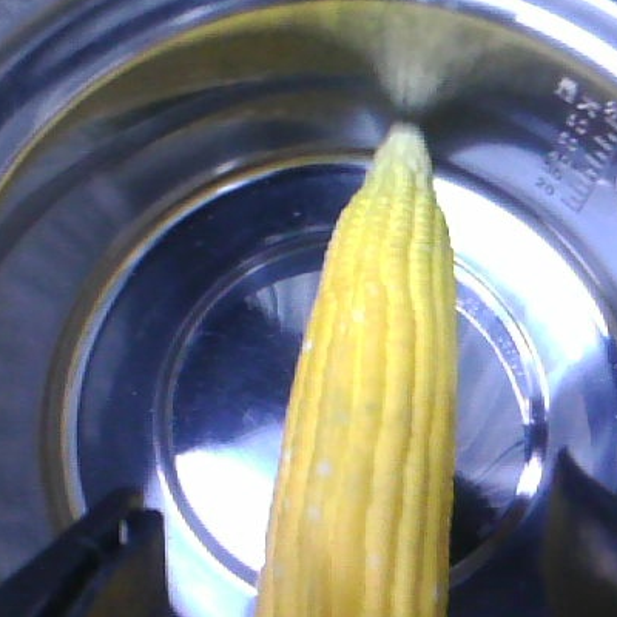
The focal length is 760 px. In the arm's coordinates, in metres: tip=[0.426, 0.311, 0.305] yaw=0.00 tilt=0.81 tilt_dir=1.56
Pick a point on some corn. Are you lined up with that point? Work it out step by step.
Corn: pixel (352, 579)
Going straight down, the gripper lands at: (352, 587)
Error right in the picture ≈ 0.000 m
Error up in the picture ≈ 0.002 m
Picture right, in the arm's axes = (cos(yaw), sin(yaw)) = (cos(0.00), sin(0.00)) = (1.000, 0.000)
Picture up, in the arm's axes = (-sin(yaw), cos(yaw)) = (0.000, 1.000)
Move = error right × picture right + error up × picture up = 0.000 × (1.000, 0.000) + 0.002 × (0.000, 1.000) = (0.000, 0.002) m
Goal = tip + move = (0.426, 0.311) + (0.000, 0.002) = (0.426, 0.313) m
Length of the move = √(0.000² + 0.002²) = 0.002 m
Lined up (within 0.02 m)? 0.002 < 0.02, so yes
